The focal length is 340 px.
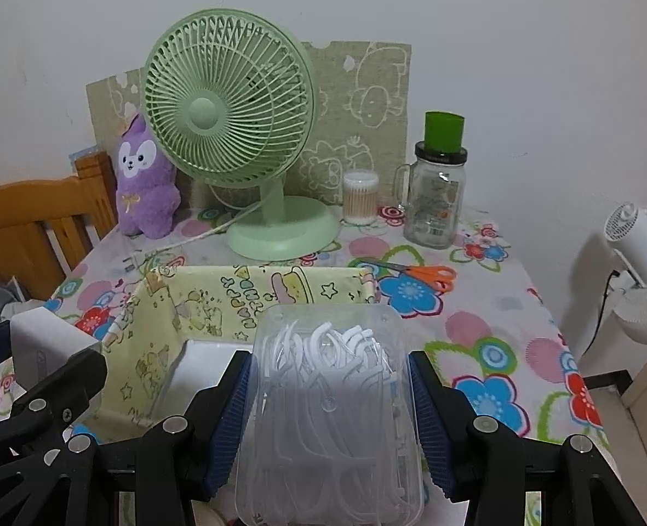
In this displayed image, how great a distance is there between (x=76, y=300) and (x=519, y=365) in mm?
568

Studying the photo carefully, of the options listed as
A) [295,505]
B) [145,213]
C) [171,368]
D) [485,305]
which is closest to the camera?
[295,505]

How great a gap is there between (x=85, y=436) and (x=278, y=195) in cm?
43.2

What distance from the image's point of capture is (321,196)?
59.4cm

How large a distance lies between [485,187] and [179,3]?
2.056ft

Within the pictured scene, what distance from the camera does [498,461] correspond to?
59 mm

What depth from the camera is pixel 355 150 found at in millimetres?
541

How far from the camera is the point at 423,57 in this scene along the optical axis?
442 millimetres

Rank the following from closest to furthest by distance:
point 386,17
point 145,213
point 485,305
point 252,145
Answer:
point 252,145, point 485,305, point 386,17, point 145,213

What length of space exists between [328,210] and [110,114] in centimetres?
46.4

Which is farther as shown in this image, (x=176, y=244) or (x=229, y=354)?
(x=176, y=244)

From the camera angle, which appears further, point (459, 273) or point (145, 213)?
point (145, 213)

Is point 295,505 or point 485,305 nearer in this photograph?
point 295,505

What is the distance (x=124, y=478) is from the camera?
0.195ft

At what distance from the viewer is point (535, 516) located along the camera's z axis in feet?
0.536

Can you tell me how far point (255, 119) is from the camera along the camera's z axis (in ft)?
1.006

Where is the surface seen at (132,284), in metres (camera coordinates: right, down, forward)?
(-0.269, 0.028, 0.421)

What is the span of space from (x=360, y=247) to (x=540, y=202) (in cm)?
39.7

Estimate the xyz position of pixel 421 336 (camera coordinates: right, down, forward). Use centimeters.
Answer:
(10.1, 7.5, 33.2)

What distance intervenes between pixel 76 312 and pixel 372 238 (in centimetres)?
44.2

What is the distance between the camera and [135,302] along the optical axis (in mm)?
247

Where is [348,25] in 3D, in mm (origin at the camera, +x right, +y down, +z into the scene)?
(36, -363, 423)

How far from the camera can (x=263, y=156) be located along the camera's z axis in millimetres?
345
